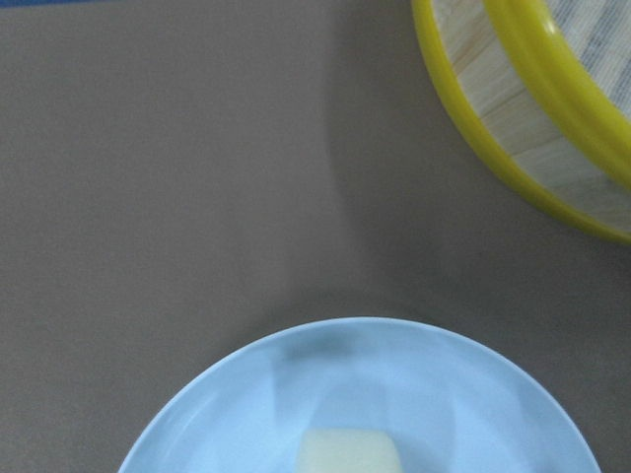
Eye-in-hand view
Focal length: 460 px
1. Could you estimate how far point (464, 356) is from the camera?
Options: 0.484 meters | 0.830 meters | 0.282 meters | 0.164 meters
0.164 meters
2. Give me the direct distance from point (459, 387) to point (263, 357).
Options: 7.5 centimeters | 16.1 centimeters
7.5 centimeters
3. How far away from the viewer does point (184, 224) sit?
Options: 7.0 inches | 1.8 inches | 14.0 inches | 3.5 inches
7.0 inches
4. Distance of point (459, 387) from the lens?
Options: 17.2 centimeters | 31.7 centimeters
17.2 centimeters
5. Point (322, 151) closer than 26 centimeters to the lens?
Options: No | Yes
Yes
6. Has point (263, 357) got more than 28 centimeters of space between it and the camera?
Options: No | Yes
No
